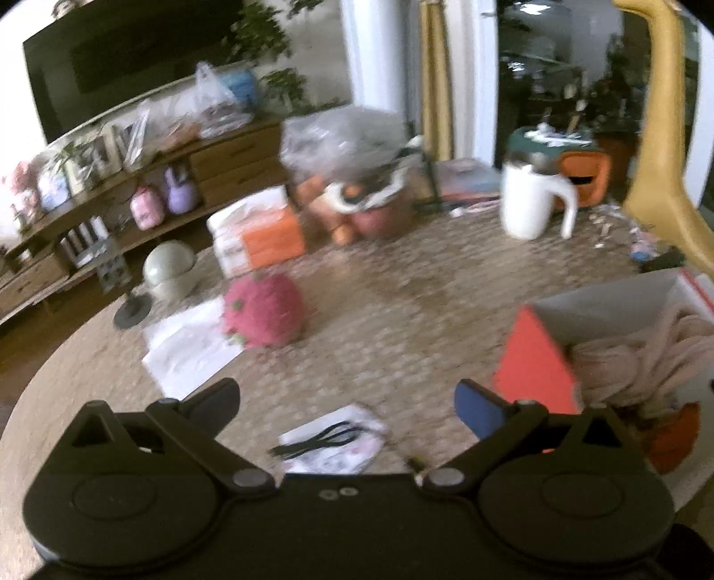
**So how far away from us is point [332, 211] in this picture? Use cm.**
Point [332, 211] sits about 50.6 cm away.

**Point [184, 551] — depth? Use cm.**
It's about 3.7 cm away.

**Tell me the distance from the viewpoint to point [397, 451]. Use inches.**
About 11.2 in from the camera.

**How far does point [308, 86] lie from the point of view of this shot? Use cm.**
It's 151.1 cm away.

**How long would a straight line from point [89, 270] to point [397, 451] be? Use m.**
That's roughly 1.736 m.

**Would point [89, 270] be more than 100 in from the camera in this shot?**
no

